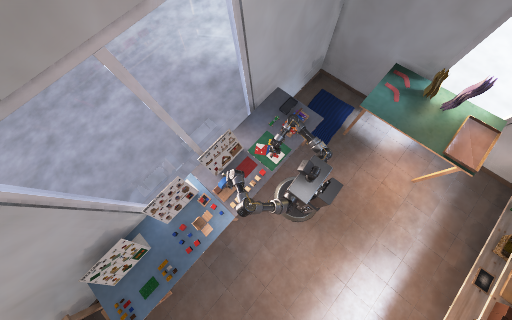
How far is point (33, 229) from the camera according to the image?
1.044 metres

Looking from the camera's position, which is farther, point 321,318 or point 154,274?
point 321,318

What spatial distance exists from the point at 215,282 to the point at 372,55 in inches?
135.26

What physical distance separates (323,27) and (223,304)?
3.449 metres

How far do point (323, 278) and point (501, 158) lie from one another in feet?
8.334

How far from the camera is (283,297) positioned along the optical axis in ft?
7.154

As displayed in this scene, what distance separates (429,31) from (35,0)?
2.787m

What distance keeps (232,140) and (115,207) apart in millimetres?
1116

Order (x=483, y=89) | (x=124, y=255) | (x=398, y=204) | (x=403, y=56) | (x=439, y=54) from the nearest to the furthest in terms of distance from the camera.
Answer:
(x=124, y=255) < (x=483, y=89) < (x=439, y=54) < (x=403, y=56) < (x=398, y=204)

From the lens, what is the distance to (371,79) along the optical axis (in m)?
2.608

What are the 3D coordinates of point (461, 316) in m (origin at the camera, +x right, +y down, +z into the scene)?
(2.089, 1.591, 1.897)

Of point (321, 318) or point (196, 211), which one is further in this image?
point (321, 318)

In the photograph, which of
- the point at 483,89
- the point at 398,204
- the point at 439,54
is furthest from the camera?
the point at 398,204

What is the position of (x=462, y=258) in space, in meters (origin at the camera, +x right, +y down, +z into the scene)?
(2.417, 1.153, 2.184)

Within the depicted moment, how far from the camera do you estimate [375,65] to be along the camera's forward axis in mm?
2427

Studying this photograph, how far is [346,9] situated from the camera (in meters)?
2.182

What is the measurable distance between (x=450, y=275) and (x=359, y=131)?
1982 millimetres

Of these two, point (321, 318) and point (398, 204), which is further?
point (398, 204)

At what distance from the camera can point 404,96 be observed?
206.8 centimetres

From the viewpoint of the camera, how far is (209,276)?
2299 mm

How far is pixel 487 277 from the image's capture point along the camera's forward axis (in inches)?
77.92

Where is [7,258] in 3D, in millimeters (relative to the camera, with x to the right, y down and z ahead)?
(-1382, 548, 1038)

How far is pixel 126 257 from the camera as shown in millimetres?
1627
